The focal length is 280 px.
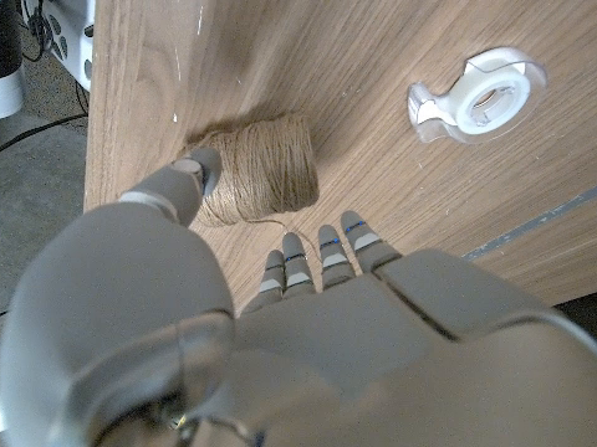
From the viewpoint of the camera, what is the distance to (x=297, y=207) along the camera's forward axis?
0.219 meters

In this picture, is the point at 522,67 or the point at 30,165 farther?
the point at 30,165

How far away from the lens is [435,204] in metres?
0.331

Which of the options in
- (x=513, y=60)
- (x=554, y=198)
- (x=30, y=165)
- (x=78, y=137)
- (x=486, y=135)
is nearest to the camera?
(x=513, y=60)

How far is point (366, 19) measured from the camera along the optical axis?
19.1 centimetres

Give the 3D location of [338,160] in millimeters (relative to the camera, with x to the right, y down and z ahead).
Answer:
(36, -54, 273)

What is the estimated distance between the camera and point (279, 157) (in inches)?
7.64

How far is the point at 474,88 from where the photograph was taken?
0.215 m

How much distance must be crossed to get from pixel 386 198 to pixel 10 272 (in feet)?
3.661

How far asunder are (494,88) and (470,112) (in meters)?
0.017

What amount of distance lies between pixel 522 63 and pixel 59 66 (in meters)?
1.304

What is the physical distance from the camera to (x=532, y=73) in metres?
0.210

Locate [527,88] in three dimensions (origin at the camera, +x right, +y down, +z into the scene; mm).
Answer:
(151, -83, 216)

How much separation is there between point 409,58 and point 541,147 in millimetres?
160

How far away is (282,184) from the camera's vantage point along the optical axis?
19.8cm

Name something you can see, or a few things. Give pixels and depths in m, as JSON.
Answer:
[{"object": "twine spool", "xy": [258, 168], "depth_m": 0.196}]

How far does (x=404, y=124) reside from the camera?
253 mm

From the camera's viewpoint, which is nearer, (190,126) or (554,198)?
(190,126)
